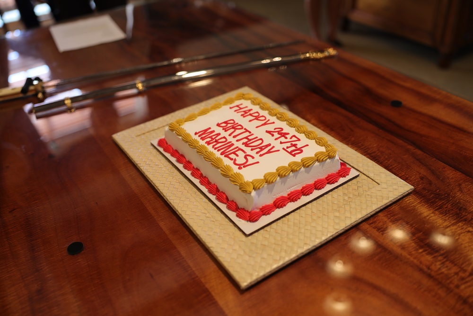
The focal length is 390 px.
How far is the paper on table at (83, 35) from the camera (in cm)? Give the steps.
Opposite edges: (53, 39), (118, 26)
Actual span ≈ 29.2 cm
Span in the image = √((118 - 53)² + (39 - 26)²) = 66 px
Distance = focal length × actual span / span in the image = 390 × 29.2 / 66 = 172.5 cm
